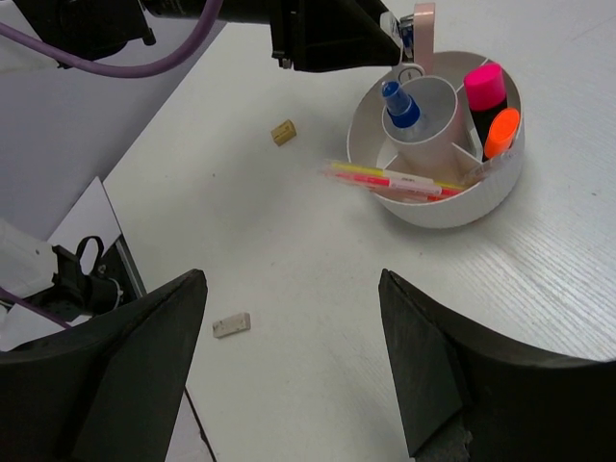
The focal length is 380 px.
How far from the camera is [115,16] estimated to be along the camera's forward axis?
0.271 meters

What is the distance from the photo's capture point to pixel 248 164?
0.562 m

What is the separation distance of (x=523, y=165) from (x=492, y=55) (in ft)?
0.455

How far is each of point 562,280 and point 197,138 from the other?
0.561m

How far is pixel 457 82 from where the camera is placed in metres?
0.354

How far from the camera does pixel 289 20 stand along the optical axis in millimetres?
279

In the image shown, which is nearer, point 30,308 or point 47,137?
point 30,308

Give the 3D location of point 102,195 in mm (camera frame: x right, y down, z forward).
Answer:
(-411, -81, 747)

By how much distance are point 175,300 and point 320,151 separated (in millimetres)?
410

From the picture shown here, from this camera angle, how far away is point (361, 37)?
0.953 feet

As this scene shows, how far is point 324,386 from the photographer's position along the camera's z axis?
404 millimetres

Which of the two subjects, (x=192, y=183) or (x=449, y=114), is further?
(x=192, y=183)

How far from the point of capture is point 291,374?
429 millimetres

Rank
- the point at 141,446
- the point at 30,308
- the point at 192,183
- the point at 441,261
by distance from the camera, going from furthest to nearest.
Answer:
the point at 192,183 → the point at 30,308 → the point at 441,261 → the point at 141,446

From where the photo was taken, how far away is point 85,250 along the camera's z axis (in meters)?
0.725

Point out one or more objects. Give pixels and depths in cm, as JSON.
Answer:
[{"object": "yellow pen", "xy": [361, 169], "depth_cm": 32.0}, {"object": "pink pen", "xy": [408, 188], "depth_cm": 32.1}, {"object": "round white tub", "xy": [453, 210], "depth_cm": 31.7}]

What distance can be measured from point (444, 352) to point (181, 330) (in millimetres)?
80

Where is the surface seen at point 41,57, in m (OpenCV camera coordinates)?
(-0.198, -0.133, 0.277)
